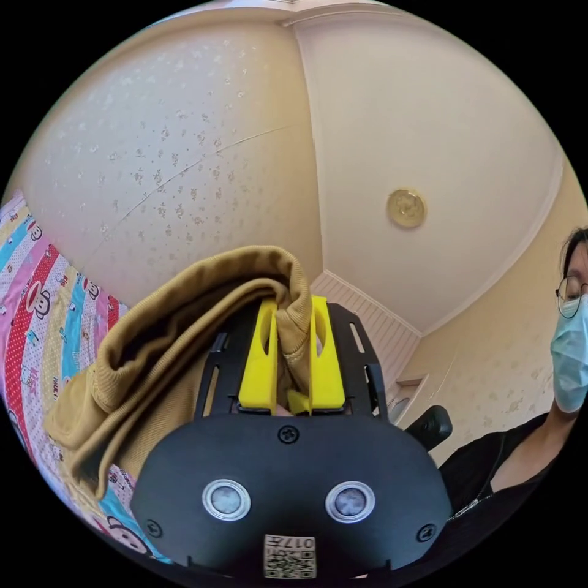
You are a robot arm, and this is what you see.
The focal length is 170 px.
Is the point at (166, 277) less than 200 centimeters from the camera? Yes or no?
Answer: Yes.
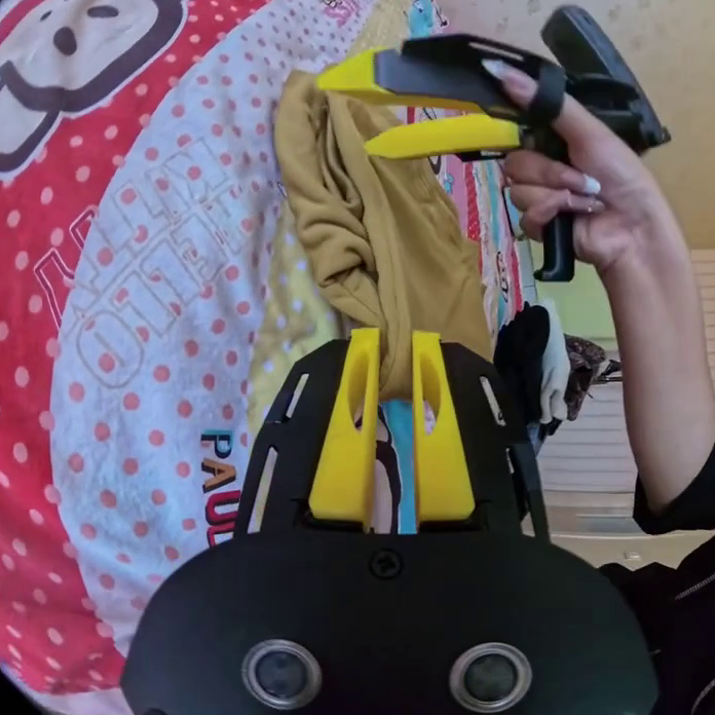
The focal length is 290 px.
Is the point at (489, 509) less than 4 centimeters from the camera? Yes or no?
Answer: No.
